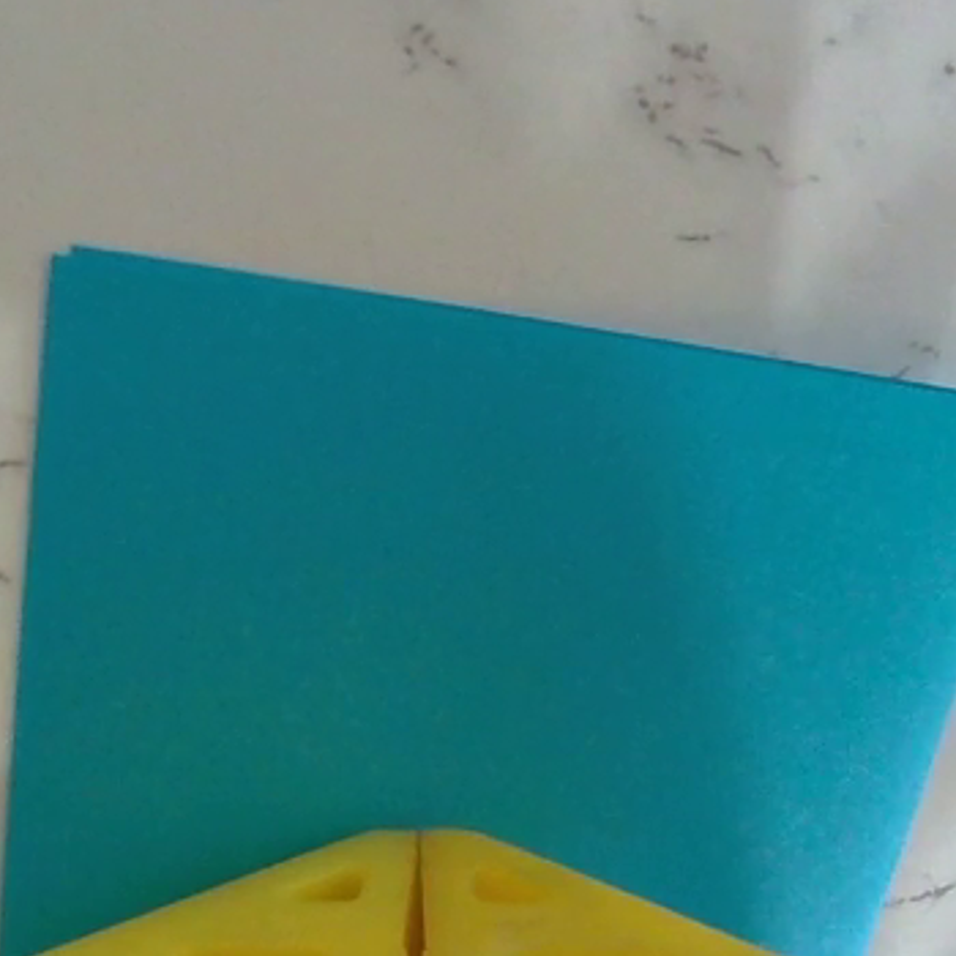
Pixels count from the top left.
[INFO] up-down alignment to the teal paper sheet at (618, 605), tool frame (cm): 2.4 up
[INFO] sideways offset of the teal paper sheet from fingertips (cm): 1.7 right
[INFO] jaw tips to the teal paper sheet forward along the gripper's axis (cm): 0.9
